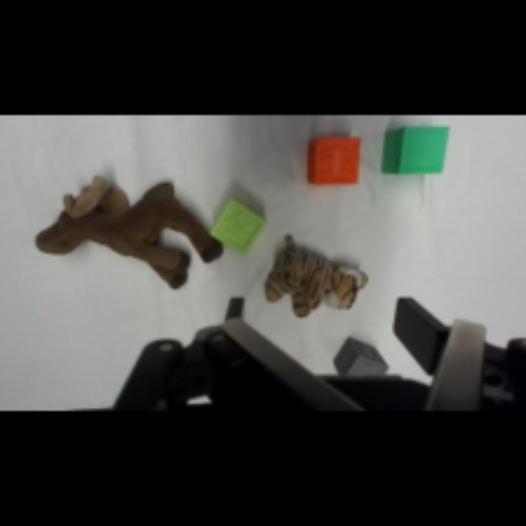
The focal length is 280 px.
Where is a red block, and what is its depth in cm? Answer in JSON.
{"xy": [334, 160], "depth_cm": 34.4}
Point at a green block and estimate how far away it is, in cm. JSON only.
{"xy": [416, 149], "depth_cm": 34.3}
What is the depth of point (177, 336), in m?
0.463
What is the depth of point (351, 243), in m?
0.427
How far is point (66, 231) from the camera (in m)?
0.357
